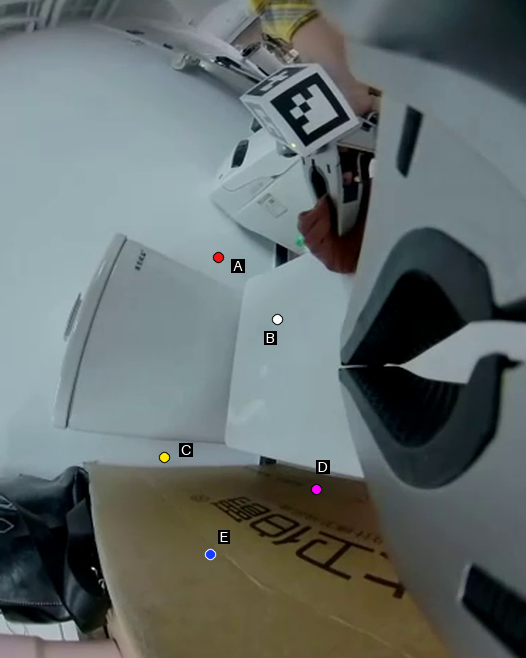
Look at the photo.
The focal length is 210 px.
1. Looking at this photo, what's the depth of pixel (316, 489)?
~406 mm
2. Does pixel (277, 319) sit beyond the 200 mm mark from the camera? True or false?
true
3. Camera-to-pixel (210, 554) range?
~142 mm
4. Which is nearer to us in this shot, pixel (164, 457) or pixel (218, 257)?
pixel (164, 457)
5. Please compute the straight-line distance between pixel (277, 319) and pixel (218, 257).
~538 mm
